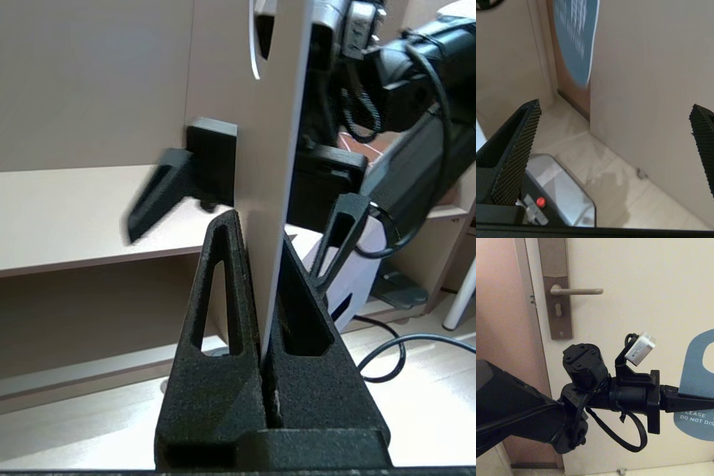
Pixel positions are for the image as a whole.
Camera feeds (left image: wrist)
the depth at the point at 33,248? Use millimeters. A rough figure will do. Leave out the unit.
910
How much distance separates the camera from the point at 18,108? Use millimeters. A rough figure will do. Leave out the unit.
1068
What's the camera depth reading for the point at 91,254? Use millimeters. A rough figure will do. Leave out the unit.
941
what depth is the point at 176,291 at
Use millimeters. A rough figure will do. Leave out the unit.
1459
Calculate the distance from the point at 402,303 to the point at 91,254. Use millimeters. A rough figure will do. Leave out the unit.
1015
ok so the point at 101,216 and the point at 402,303, which one is further away from the camera in this shot
point at 402,303
Estimate the distance between the camera and the point at 122,54. Use millimeters. A rough figure will do. Leave out the unit.
1131
how far away is the point at 122,54 from the point at 33,248
Use millimeters. A rough figure will do. Leave out the unit.
570
